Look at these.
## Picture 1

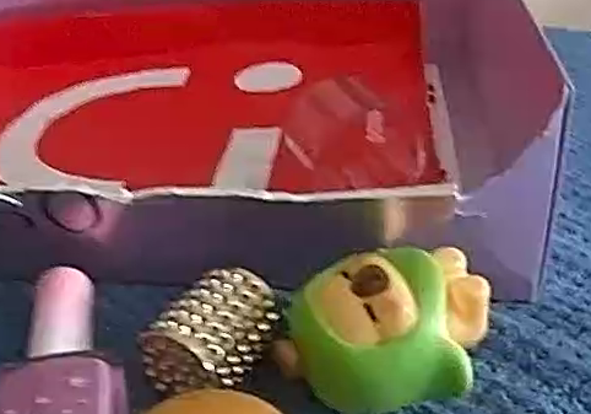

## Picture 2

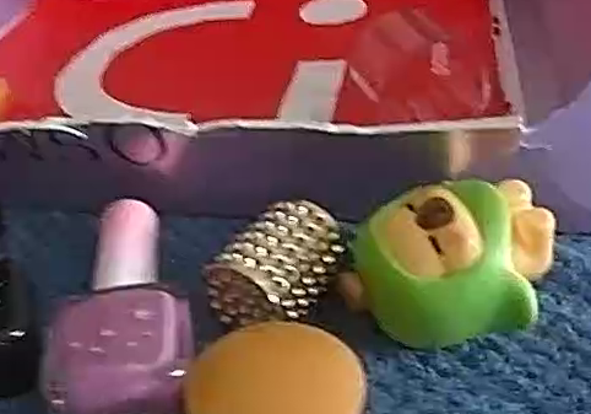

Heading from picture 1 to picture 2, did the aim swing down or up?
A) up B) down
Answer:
B
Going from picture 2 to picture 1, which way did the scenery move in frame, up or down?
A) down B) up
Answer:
A
